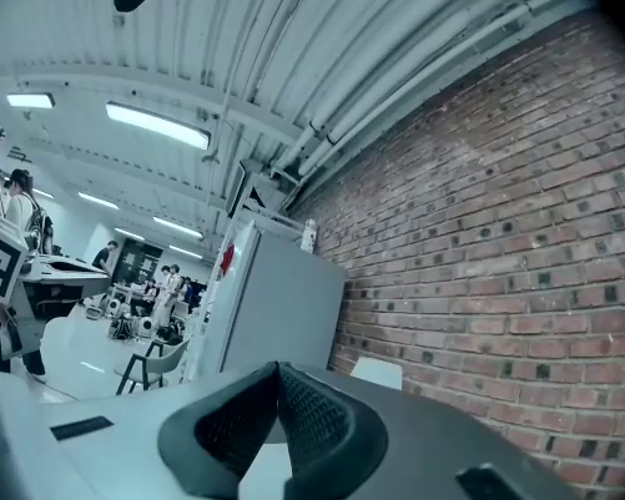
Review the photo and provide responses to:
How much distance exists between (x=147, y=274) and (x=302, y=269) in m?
4.394

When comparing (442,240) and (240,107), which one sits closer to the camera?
(442,240)

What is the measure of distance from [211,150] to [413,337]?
2.249 metres

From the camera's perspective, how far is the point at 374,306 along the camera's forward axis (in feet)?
2.684

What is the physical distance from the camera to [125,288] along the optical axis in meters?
3.044

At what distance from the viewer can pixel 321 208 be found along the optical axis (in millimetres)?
1671

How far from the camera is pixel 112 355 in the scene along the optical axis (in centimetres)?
130.4

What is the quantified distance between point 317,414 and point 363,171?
4.704ft

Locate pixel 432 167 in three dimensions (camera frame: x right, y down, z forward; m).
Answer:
(0.564, -0.389, 0.809)

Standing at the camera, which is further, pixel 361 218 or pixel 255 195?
pixel 255 195

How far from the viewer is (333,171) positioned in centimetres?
173.9

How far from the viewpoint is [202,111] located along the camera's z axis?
4.915 ft

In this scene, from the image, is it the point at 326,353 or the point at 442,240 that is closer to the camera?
the point at 442,240

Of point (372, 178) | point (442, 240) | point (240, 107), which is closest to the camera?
point (442, 240)

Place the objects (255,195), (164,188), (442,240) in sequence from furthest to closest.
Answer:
(164,188) → (255,195) → (442,240)

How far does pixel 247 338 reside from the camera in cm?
62.3

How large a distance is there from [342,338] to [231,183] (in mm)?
2573

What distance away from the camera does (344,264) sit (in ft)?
3.651

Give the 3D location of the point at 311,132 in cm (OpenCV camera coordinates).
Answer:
(1.2, -86.4, 130.5)

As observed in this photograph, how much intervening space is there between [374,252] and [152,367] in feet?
5.104

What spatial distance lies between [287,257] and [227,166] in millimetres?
2101

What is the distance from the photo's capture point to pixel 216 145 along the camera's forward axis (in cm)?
173.0

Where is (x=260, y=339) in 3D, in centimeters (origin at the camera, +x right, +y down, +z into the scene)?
(-19.5, 34.3, 64.7)
